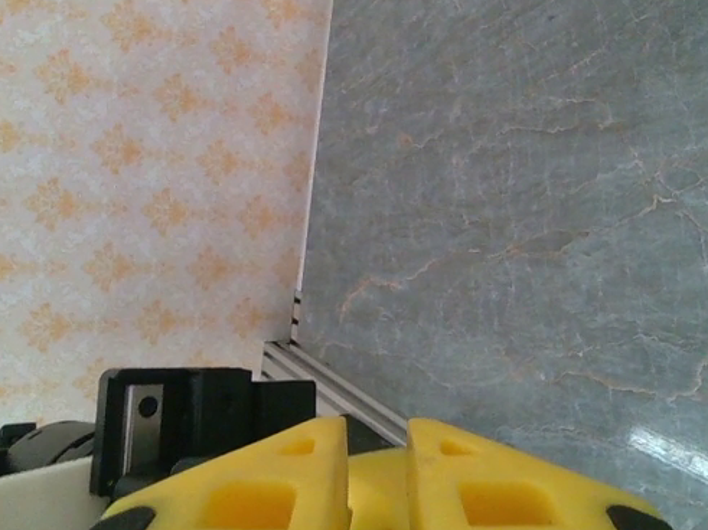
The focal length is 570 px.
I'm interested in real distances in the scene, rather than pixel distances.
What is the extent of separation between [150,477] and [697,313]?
323 mm

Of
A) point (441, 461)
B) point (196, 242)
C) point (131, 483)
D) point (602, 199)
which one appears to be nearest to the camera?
point (441, 461)

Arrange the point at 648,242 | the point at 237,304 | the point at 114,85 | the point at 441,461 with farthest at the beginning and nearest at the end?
1. the point at 237,304
2. the point at 114,85
3. the point at 648,242
4. the point at 441,461

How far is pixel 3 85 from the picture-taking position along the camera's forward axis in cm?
59.4

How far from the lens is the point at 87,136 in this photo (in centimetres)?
64.9

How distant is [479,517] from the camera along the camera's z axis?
7.3 centimetres

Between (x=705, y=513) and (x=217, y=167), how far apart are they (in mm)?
627

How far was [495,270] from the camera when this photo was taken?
47.2 centimetres

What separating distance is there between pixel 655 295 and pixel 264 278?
1.827ft

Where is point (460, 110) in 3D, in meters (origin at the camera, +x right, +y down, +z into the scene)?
(0.097, -0.141, 0.503)

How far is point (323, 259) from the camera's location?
702 mm

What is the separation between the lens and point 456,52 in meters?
0.507

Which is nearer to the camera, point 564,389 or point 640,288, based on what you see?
point 640,288

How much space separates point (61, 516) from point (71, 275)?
58.0cm

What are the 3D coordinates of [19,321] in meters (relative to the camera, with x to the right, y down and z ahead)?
(-0.377, 0.064, 0.653)

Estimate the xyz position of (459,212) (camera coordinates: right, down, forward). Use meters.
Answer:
(0.095, -0.048, 0.506)

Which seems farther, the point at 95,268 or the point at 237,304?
the point at 237,304

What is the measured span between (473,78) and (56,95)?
1.492ft

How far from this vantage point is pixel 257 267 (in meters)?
0.803

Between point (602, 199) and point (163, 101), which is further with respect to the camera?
point (163, 101)

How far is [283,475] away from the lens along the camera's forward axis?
73 mm

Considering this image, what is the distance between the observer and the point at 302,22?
0.759m

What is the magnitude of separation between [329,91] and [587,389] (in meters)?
0.464
